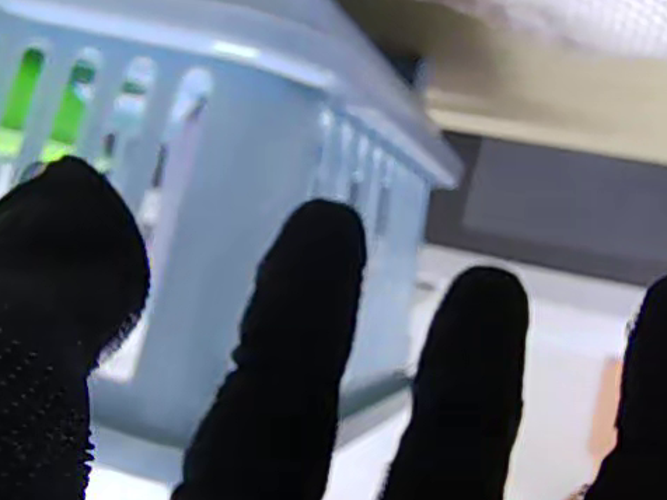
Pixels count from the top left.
Report the depth value at point (402,37). Answer: Estimated at 0.397 m.
From this vantage point, how far off is point (63,20)? Answer: Roughly 0.249 m from the viewpoint.
What's farther from the viewpoint: point (535,278) or point (117,406)? Answer: Point (535,278) is the farther one.
Point (592,383) is how far from the camera? Answer: I'd say 0.581 m.
